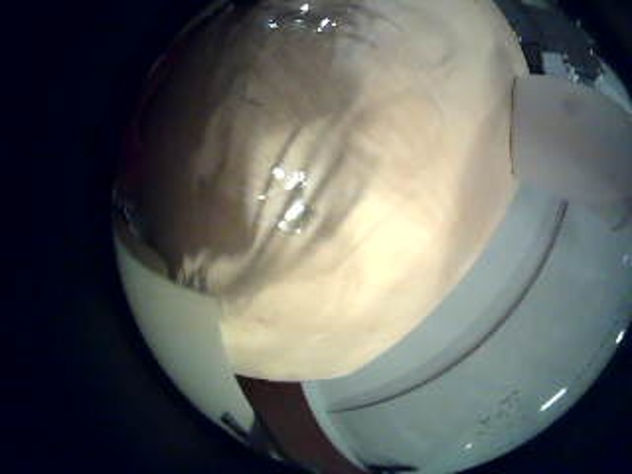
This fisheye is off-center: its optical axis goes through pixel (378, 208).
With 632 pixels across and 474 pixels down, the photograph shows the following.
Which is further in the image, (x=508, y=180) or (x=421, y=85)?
(x=508, y=180)

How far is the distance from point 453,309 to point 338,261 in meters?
0.690

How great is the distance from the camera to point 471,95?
0.271ft

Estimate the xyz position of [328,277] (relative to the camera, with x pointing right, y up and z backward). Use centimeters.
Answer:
(-3.2, -4.3, -8.5)

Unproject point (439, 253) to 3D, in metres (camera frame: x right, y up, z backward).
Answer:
(0.061, -0.045, -0.139)

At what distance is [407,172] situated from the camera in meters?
0.083

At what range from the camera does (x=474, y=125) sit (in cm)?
9.6

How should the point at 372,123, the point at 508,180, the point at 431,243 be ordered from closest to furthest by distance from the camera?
the point at 372,123 → the point at 431,243 → the point at 508,180

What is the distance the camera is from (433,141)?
0.271 ft

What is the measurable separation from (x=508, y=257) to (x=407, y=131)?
27.60 inches

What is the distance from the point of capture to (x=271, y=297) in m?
0.070

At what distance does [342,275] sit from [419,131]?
3.91 inches

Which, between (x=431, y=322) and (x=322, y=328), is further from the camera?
(x=431, y=322)

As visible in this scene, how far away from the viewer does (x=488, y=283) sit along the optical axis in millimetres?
482

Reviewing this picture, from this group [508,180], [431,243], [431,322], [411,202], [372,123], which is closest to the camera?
[372,123]

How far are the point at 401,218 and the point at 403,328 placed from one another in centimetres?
21.7

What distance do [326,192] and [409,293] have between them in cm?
13.9

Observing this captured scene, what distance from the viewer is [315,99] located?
0.156 feet

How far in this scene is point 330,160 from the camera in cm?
6.1

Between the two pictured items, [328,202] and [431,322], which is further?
[431,322]

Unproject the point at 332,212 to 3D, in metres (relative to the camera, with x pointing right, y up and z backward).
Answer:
(-0.023, -0.002, -0.071)

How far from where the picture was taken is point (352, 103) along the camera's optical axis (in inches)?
2.16

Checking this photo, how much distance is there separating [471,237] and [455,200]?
0.085 meters
